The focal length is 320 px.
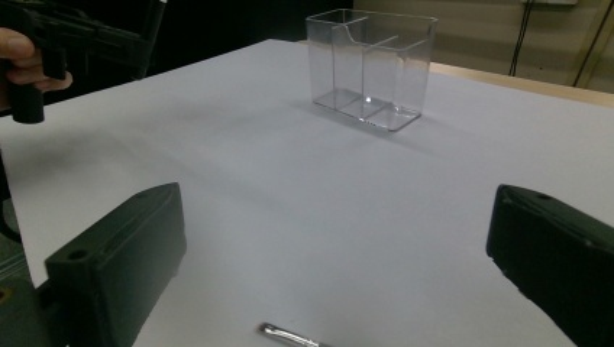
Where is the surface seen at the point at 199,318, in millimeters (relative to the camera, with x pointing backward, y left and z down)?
(-181, 62, 84)

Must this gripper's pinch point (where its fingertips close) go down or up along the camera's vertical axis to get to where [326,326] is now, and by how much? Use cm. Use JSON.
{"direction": "down", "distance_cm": 7.7}

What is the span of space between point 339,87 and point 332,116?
0.034 m

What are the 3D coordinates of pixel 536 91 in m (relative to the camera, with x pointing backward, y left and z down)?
(-0.425, -0.313, -0.110)

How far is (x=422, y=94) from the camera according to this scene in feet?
1.088

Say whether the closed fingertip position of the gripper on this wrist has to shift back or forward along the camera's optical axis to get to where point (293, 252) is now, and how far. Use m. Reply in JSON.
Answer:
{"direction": "forward", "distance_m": 0.101}

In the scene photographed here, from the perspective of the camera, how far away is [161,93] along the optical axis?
47.3cm

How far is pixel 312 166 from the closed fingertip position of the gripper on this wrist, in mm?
179

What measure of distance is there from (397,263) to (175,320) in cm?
13.7

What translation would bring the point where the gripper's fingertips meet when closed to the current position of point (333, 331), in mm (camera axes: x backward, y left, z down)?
(-56, -6, 79)

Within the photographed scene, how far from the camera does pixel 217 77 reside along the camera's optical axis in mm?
508

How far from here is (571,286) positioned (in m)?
0.065

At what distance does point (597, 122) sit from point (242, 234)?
0.360 meters

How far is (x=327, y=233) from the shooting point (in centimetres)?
22.4

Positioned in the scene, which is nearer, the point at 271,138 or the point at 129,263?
the point at 129,263

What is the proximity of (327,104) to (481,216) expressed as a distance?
0.216 m

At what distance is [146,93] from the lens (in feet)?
1.567

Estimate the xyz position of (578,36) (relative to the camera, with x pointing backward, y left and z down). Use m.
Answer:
(-1.121, -0.974, -0.488)

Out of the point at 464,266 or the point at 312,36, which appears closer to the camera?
the point at 464,266

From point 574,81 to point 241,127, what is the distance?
1.405 m

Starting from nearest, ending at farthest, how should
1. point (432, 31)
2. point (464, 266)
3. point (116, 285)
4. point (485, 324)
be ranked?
point (116, 285) → point (485, 324) → point (464, 266) → point (432, 31)

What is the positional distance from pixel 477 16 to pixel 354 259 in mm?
1459

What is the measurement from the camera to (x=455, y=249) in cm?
20.4

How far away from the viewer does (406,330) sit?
6.52 inches

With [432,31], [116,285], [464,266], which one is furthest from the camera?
[432,31]

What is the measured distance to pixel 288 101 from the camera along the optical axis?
16.16 inches

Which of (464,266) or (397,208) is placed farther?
(397,208)
